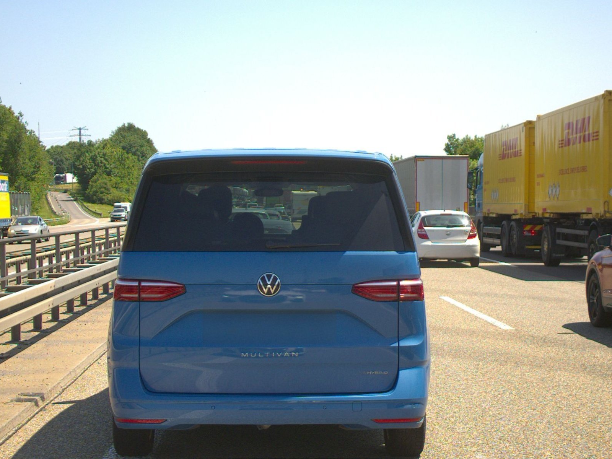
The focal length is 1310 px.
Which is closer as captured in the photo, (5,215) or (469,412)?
(469,412)

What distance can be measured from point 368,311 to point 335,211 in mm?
614

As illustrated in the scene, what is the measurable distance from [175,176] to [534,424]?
148 inches

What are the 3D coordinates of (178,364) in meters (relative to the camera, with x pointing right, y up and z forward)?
(-0.70, -0.74, 7.20)

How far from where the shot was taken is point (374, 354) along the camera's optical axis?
7.21m

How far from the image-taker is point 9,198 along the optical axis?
249 ft

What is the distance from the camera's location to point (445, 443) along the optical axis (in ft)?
28.1

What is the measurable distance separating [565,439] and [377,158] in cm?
236

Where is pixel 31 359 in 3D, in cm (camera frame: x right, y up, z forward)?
(-265, -125, 1263)

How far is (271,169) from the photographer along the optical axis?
23.8ft

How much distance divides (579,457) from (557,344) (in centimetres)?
698

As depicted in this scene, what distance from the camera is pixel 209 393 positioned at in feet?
23.6

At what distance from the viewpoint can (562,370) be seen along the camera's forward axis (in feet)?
41.1

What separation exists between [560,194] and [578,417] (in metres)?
24.8

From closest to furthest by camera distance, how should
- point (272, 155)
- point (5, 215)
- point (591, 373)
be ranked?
1. point (272, 155)
2. point (591, 373)
3. point (5, 215)

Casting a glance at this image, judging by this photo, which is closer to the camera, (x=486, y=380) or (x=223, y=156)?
(x=223, y=156)

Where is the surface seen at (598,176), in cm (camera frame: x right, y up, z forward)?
(666, 120, 2996)

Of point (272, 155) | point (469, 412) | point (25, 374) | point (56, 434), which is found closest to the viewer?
point (272, 155)

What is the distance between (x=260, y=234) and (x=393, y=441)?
1.88 metres

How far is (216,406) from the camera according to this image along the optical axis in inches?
279

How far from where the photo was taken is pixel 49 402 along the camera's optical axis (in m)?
9.88

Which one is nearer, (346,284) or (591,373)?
(346,284)

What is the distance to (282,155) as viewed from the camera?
7.74 meters
